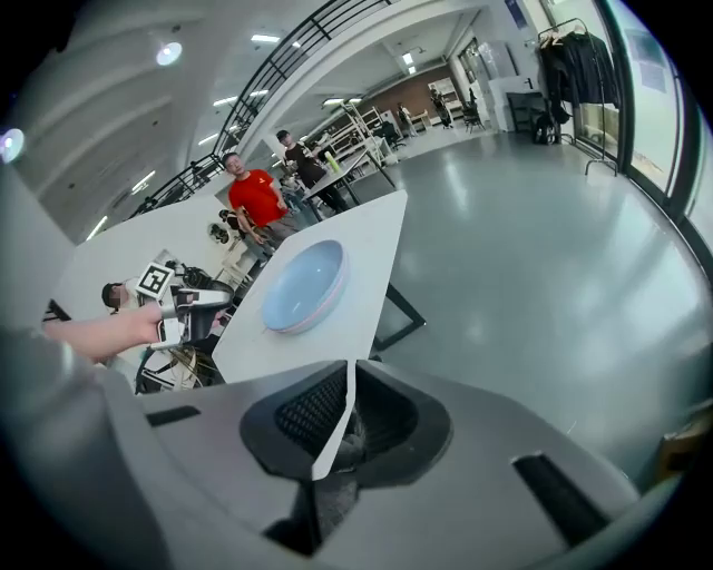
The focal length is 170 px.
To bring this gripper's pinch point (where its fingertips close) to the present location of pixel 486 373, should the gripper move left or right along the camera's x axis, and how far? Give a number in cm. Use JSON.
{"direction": "right", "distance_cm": 67.9}

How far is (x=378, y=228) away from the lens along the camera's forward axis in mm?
439

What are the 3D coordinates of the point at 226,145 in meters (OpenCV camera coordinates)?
(-4.141, -4.392, 3.746)

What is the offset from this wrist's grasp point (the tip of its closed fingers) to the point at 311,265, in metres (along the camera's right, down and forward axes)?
(-0.116, -0.097, 0.361)

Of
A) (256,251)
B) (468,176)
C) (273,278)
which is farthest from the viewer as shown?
(256,251)

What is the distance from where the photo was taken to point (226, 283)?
3203 millimetres

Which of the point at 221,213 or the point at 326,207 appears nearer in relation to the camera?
the point at 221,213

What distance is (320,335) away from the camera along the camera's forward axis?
0.315m

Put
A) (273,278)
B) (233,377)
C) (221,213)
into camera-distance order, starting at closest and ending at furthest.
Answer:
(233,377)
(273,278)
(221,213)

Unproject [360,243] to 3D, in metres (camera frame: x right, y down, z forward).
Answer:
(0.015, -0.100, 0.441)

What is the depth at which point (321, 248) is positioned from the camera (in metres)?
0.450

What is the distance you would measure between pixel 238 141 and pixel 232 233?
3226 millimetres

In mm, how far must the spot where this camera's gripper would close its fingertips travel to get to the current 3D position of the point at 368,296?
209

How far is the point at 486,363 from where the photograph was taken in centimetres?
69.6

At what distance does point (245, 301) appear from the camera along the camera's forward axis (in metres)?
0.679

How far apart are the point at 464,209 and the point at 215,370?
153.03 inches

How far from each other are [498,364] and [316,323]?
945 mm

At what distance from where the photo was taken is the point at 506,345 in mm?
682

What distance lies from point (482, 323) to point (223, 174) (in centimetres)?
732.7

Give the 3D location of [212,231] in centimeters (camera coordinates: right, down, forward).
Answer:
(-326.7, -114.5, 310.0)

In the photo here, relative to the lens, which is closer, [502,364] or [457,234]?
[502,364]

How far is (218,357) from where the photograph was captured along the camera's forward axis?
0.510 metres

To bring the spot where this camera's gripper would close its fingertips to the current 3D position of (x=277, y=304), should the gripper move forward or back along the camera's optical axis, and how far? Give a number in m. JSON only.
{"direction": "forward", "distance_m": 0.318}

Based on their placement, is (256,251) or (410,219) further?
(256,251)

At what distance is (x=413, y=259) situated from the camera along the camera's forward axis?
139.2 centimetres

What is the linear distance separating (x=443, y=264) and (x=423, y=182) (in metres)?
1.644

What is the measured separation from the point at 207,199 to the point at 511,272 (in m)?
5.349
